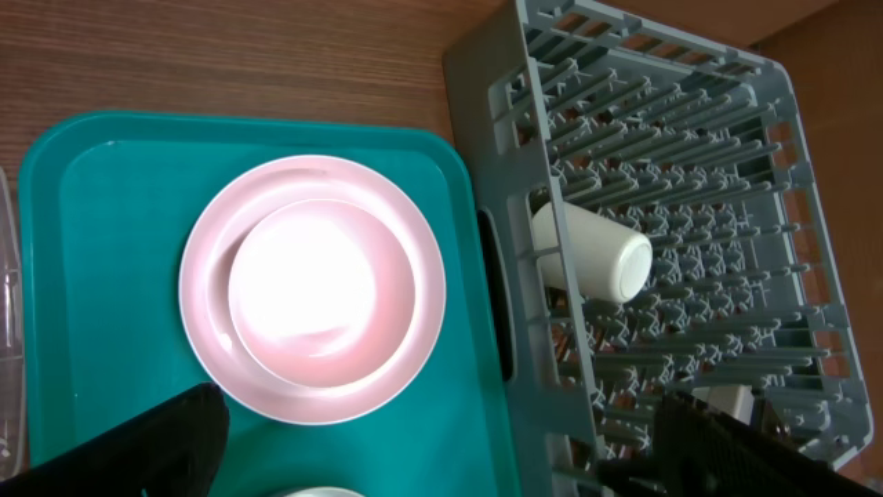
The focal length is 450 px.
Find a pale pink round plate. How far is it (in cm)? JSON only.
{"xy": [200, 325], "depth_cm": 26.8}
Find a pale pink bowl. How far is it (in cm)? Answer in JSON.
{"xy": [305, 282], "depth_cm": 31.6}
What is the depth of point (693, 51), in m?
0.495
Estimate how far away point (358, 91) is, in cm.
37.3
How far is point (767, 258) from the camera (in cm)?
58.7
